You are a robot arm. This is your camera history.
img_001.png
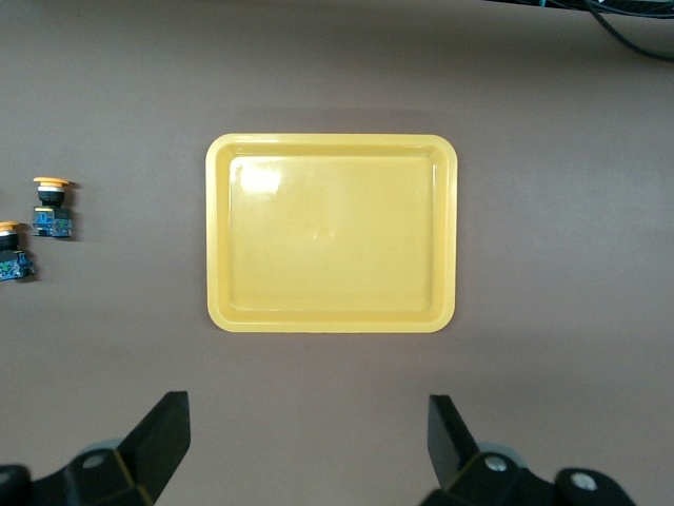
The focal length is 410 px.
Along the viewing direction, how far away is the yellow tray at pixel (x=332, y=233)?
0.57 m

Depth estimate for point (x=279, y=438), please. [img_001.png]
0.58 m

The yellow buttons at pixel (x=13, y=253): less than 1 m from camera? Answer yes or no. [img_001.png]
yes

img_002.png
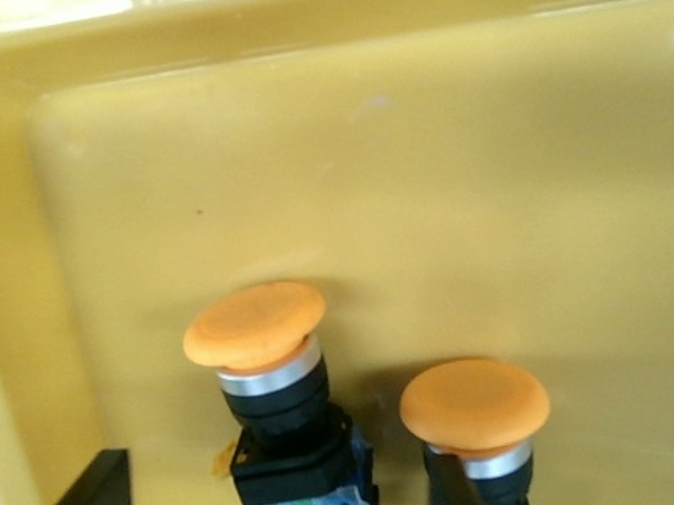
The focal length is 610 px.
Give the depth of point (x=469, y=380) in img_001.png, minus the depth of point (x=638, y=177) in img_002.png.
0.42 m

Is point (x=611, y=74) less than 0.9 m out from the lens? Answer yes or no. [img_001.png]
yes

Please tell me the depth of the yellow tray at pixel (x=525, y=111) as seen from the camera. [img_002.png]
0.16 m

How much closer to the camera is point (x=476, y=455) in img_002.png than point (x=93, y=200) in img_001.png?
0.41 m

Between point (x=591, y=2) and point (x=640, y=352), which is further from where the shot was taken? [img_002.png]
point (x=640, y=352)

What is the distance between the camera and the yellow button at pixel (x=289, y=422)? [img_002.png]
0.16 m

